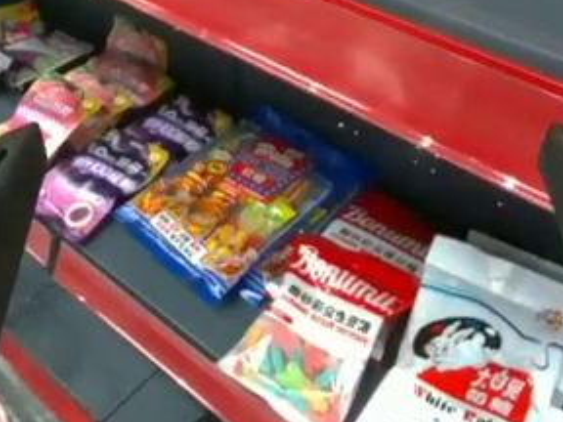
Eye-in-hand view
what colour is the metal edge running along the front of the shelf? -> bright red
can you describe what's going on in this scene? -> it's a close view of a dark store-style shelf with red edges, stocked with a row of colourful candy and snack bags. there are pink, purple, blue, red and white packets lying side by side. dark gripper fingers poke in from the left and right sides of the view.
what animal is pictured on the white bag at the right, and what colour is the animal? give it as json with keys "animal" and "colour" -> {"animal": "rabbit", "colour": "white"}
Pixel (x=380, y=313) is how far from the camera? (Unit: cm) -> 57.4
